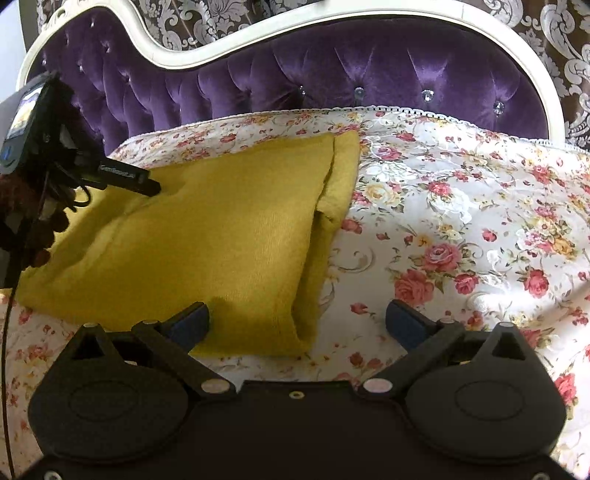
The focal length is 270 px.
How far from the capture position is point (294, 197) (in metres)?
0.200

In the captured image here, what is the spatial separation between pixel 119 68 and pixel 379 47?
0.624m

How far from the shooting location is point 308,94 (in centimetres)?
37.7

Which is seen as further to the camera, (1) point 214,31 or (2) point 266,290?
(1) point 214,31

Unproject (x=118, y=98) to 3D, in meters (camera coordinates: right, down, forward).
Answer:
(-0.465, -0.373, 0.524)

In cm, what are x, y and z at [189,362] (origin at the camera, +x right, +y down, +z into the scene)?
(-2.9, 3.2, 6.5)

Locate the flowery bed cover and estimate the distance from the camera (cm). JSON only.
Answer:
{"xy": [461, 222], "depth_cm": 18.3}

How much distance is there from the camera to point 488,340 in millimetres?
69

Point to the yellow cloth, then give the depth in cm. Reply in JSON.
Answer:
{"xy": [207, 240], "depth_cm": 18.8}

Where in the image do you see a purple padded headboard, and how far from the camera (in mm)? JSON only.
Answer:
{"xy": [332, 70], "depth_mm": 338}

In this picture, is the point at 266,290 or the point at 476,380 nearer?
the point at 476,380

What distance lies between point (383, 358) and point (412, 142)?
24.2 cm

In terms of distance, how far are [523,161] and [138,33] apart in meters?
0.821

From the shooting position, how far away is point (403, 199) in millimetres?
206

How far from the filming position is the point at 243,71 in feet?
1.303

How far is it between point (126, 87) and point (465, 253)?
760 millimetres

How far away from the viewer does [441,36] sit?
0.250 metres

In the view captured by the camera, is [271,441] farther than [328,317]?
No

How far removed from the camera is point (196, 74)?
0.453 m

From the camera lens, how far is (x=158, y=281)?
0.551 feet
